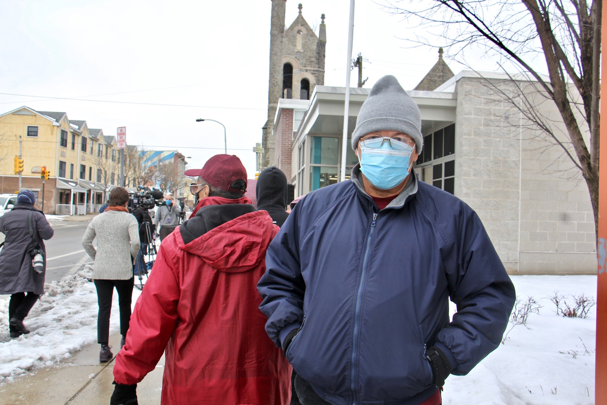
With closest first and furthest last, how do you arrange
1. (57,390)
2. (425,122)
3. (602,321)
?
(602,321) → (57,390) → (425,122)

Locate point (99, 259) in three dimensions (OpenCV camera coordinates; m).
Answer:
(-2.12, 0.59, 4.09)

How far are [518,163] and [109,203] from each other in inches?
351

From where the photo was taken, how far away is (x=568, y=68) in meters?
3.68

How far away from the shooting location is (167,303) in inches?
75.6

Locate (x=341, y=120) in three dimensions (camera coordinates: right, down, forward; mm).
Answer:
(1065, -2305, 11102)

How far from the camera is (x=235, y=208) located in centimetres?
214

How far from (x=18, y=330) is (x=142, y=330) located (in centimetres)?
387

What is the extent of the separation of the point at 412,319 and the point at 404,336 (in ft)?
0.22

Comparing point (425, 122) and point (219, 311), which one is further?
point (425, 122)

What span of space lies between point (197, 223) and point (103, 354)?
9.61 ft

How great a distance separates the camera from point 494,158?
30.8 feet

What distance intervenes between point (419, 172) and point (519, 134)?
11.7ft

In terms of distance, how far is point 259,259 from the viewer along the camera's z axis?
6.67ft

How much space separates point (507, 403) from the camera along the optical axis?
3074 mm

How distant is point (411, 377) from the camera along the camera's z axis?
1474 millimetres

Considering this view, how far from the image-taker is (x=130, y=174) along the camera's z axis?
49.9m

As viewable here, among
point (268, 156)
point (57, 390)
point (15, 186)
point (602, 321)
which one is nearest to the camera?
point (602, 321)

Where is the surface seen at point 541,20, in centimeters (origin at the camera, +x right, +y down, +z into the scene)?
(217, -166, 359)

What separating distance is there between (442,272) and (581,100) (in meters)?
9.15

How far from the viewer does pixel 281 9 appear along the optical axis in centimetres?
3262

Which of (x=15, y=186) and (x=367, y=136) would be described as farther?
(x=15, y=186)

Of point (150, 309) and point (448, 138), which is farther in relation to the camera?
point (448, 138)
